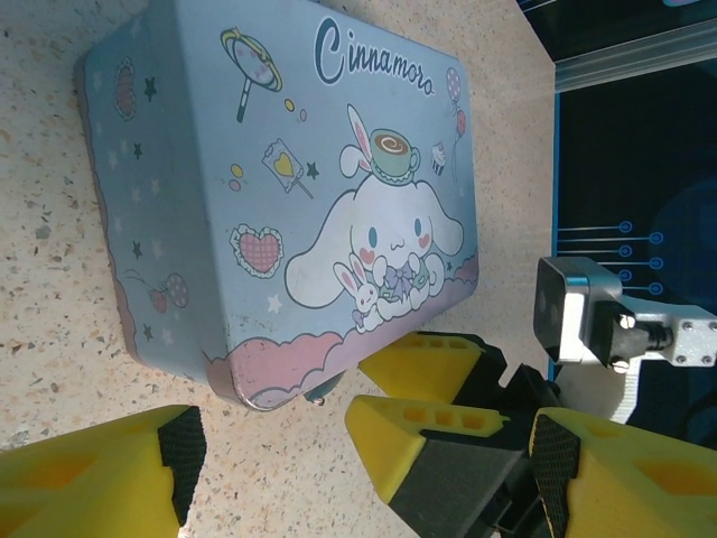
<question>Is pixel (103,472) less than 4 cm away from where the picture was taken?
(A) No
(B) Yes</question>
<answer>A</answer>
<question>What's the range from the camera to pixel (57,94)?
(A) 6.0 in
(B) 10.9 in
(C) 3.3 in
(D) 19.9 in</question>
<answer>A</answer>
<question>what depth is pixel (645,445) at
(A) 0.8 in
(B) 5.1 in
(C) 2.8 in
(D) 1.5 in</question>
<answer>C</answer>
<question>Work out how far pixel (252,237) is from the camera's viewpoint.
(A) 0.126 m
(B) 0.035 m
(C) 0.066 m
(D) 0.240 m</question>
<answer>A</answer>
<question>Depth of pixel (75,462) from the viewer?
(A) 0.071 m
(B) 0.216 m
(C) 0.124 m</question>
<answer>A</answer>
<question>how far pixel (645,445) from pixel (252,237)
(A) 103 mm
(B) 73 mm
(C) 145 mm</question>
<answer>A</answer>
